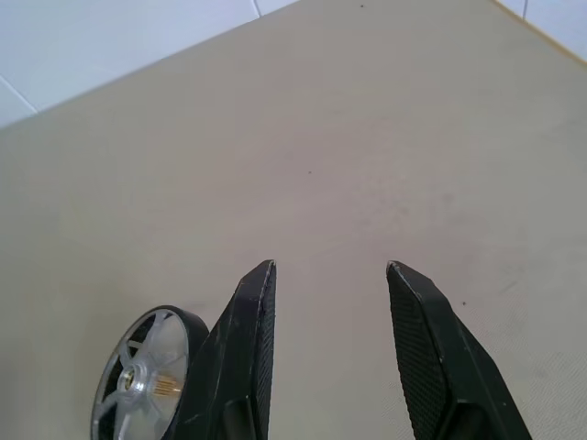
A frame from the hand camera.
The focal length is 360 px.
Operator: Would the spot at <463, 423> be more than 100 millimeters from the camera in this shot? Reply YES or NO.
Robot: NO
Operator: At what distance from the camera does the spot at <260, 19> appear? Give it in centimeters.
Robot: 50.0 centimeters
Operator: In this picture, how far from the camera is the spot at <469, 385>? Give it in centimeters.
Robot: 6.1 centimeters
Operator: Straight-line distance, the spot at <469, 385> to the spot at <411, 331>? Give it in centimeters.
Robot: 2.1 centimeters
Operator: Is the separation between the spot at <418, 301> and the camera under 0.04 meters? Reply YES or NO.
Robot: NO
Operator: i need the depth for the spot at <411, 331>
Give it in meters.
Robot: 0.081 meters
